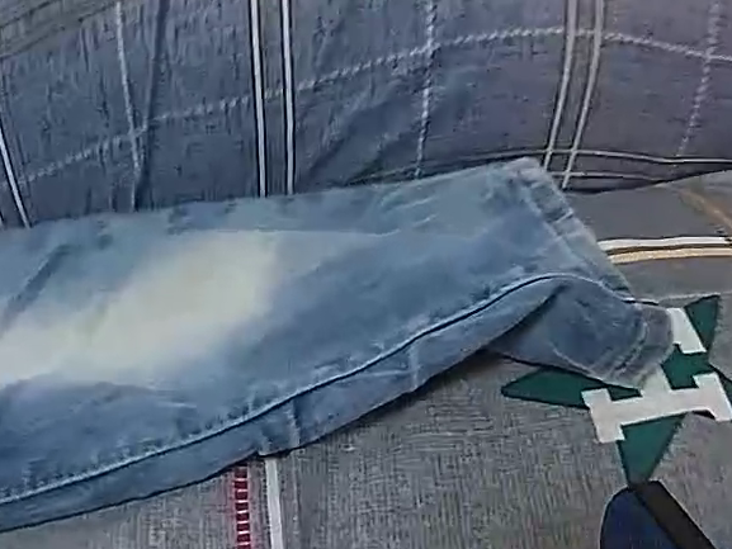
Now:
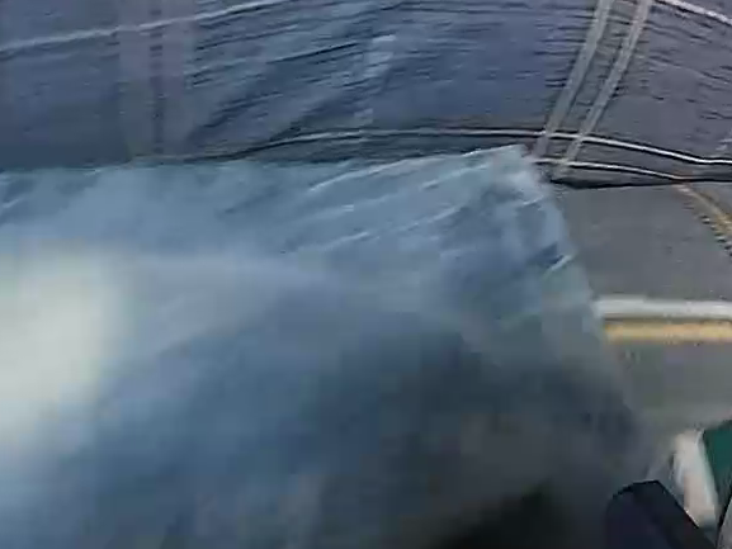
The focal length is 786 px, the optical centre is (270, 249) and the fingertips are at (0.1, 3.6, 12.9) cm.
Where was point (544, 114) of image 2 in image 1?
[546, 133]
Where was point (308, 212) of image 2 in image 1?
[391, 208]
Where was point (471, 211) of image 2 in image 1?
[501, 195]
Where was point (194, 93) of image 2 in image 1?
[300, 142]
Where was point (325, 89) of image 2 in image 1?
[391, 130]
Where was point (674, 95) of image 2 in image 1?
[633, 107]
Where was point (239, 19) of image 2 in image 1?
[328, 85]
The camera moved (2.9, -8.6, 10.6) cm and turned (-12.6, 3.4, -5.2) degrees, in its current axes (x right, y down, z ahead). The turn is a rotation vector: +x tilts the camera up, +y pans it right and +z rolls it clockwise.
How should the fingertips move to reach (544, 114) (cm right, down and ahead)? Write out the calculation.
Same point in image 1: (546, 133)
Lens distortion: large, but it has little effect on this depth
Corrected for the turn = (546, 133) rotated by (12.6, -3.4, 5.2) degrees = (526, -23)
Parallax in y = -23 - 114 = -137 px
Pixels from centre = -23 - 249 = -272 px
Depth = (focal length * move down - pixels from centre * move ahead) / parallax = (786 * (-8.6) - (-272) * 10.6) / (-137) = (-6759.6 - (-2883.2)) / (-137) = -3876.4 / (-137) = 28.3 cm
Right of the camera ≈ 10.4 cm
Down from the camera ≈ -5.1 cm
From the fingertips = (right, down, depth) - fingertips = (10.4, -5.1, 28.3) - (0.1, 3.6, 12.9) = (10.3, -8.7, 15.4) cm
Between the fingers? no
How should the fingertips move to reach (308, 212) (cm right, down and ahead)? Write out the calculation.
Same point in image 1: (391, 208)
Lens distortion: small
Corrected for the turn = (391, 208) rotated by (12.6, -3.4, 5.2) degrees = (358, 40)
Parallax in y = 40 - 212 = -172 px
Pixels from centre = 40 - 249 = -209 px
Depth = (focal length * move down - pixels from centre * move ahead) / parallax = (786 * (-8.6) - (-209) * 10.6) / (-172) = (-6759.6 - (-2215.4)) / (-172) = -4544.2 / (-172) = 26.4 cm
Right of the camera = (x - centre x) * depth / focal length = (308 - 270) * 26.4 / 786 = 1.3 cm
Down from the camera = (y - centre y) * depth / focal length = (212 - 249) * 26.4 / 786 = -1.2 cm
From the fingertips = (right, down, depth) - fingertips = (1.3, -1.2, 26.4) - (0.1, 3.6, 12.9) = (1.2, -4.8, 13.5) cm
Between the fingers? no
